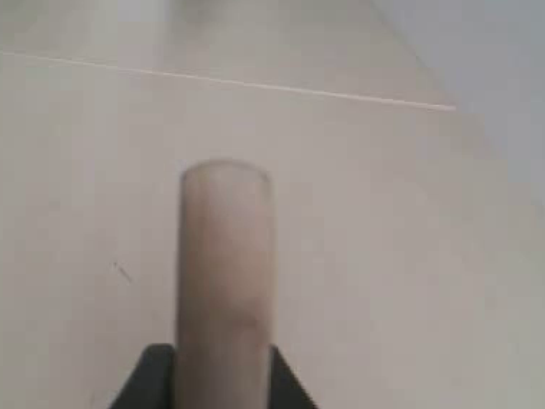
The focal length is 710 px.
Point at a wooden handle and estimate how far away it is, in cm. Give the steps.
Pixel: (227, 248)
Endpoints: (176, 365), (269, 369)
Span in pixels = sqrt((269 - 176)**2 + (369 - 365)**2) = 93 px
True span ~ 1.1 cm
Distance from the camera = focal length * true span / span in pixels = 710 * 1.1 / 93 = 8.4 cm
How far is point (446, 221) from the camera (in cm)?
57.5
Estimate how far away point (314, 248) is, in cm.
51.8
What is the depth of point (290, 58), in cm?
86.8
